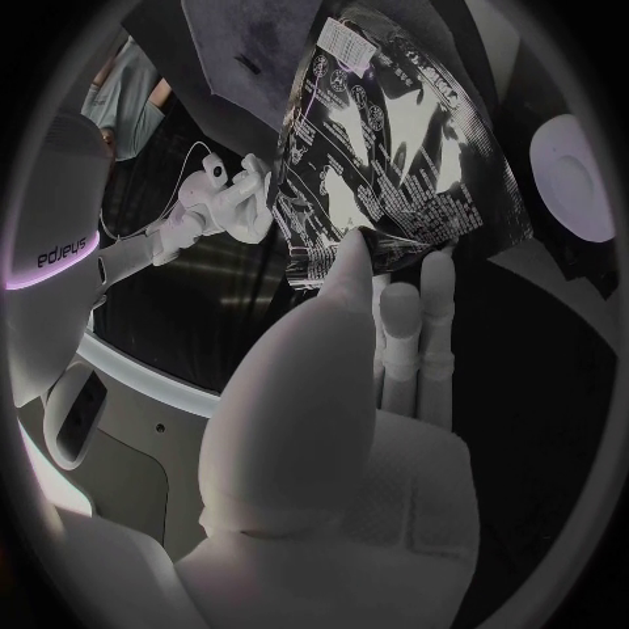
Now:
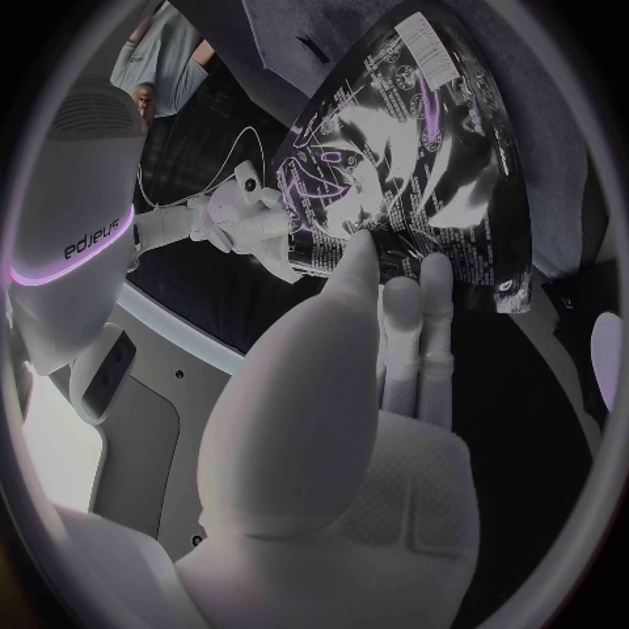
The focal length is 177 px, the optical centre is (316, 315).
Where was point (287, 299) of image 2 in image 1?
[259, 331]
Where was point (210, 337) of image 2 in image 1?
[187, 385]
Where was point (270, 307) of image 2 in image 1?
[244, 342]
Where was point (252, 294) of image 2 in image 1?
[224, 332]
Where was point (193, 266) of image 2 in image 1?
[162, 314]
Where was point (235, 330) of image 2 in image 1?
[212, 373]
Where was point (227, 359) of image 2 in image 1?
[206, 404]
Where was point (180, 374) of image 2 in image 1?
[160, 427]
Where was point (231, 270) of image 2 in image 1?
[200, 312]
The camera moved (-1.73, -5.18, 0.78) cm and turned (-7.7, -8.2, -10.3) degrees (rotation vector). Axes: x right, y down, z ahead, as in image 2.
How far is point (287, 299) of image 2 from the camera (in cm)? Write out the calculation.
Same point in image 1: (259, 331)
Lens distortion: small
Without the rotation = (259, 331) rotated by (7.7, 8.2, 10.3) degrees = (286, 299)
Parallax in x = 286 - 287 = -1 px, too small to triangulate
Depth ≈ 164.3 cm
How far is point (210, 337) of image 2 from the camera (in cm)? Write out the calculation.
Same point in image 1: (187, 385)
Lens distortion: too large to triangulate
Depth ≈ 160.0 cm
